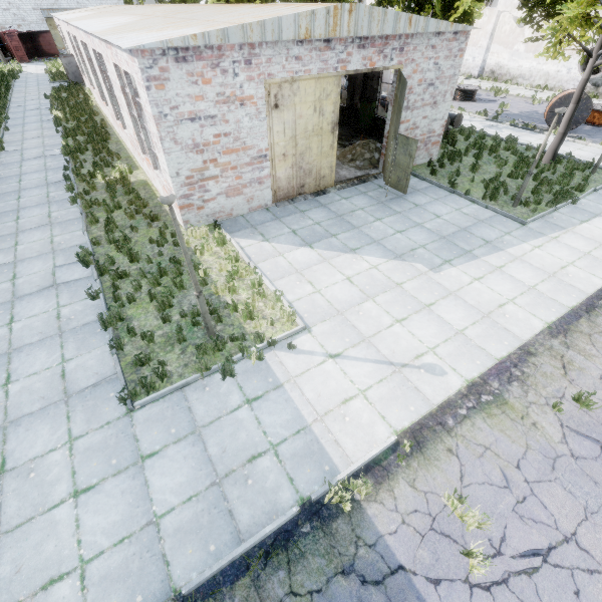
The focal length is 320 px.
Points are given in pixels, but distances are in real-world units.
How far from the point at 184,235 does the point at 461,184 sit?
1152cm

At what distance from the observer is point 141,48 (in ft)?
25.0

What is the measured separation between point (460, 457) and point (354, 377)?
2.25 meters

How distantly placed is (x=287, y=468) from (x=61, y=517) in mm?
3470

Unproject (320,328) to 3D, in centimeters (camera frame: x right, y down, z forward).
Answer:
(46, 65, 769)

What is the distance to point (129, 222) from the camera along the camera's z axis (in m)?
11.4

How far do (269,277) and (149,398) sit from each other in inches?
171

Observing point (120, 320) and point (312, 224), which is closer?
point (120, 320)

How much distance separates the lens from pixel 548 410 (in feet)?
20.2

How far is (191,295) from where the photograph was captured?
8.56 m

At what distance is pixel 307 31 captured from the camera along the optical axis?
9097 millimetres

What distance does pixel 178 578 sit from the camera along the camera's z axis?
4430mm

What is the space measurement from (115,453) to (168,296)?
11.9ft

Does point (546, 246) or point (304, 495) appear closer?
point (304, 495)

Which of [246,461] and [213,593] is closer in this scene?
[213,593]

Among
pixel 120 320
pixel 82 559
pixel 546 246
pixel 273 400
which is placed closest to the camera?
pixel 82 559

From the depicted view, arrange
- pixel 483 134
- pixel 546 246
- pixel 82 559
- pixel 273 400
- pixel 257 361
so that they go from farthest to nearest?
1. pixel 483 134
2. pixel 546 246
3. pixel 257 361
4. pixel 273 400
5. pixel 82 559

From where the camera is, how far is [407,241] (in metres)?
10.4

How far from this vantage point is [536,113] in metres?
22.1

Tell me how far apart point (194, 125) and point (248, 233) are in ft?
11.4

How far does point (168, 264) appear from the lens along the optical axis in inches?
358

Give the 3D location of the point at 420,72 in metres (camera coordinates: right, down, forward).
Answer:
(4.66, -8.90, 12.30)

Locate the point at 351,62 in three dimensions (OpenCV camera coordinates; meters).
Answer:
(1.69, -8.01, 10.59)
